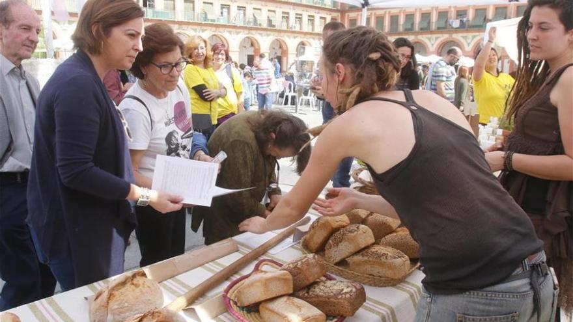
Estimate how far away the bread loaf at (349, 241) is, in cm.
156.0
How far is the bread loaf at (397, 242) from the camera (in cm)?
164.6
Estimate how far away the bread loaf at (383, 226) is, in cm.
176.5
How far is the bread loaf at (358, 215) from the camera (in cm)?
179.2
